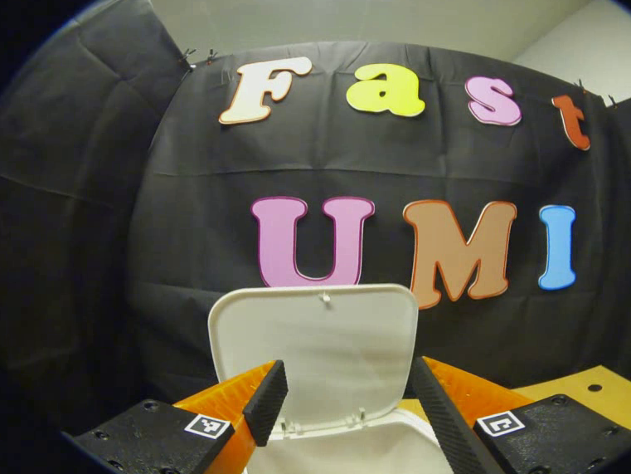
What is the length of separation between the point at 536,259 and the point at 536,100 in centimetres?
62.4

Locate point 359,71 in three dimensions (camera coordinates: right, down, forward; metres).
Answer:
(0.112, -0.571, 0.642)

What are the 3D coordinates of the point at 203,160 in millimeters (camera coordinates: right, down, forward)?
(-327, -243, 676)

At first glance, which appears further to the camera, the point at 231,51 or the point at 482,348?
the point at 231,51

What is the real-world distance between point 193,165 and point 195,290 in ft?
1.29

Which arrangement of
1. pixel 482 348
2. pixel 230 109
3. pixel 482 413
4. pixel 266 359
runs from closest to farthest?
1. pixel 482 413
2. pixel 266 359
3. pixel 482 348
4. pixel 230 109

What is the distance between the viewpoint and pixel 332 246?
0.60 meters

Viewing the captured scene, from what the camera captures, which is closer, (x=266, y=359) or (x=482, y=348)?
(x=266, y=359)

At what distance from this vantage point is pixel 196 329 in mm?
645

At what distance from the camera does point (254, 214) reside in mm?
634

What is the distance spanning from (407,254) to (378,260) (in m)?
0.07

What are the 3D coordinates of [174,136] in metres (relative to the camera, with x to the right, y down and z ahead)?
(-0.458, -0.352, 0.689)

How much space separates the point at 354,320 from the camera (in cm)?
20.3

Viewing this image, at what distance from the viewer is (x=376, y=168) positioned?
600 mm

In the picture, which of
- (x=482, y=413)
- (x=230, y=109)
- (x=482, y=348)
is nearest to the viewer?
(x=482, y=413)

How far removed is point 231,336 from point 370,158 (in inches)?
21.89

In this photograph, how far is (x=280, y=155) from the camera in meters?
0.64

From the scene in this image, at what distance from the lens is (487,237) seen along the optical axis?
547mm

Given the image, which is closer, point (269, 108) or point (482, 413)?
point (482, 413)

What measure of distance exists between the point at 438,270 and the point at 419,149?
349mm

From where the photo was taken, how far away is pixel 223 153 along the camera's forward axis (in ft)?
2.19

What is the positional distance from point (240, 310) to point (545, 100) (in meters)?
1.08

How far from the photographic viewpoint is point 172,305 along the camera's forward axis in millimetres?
647
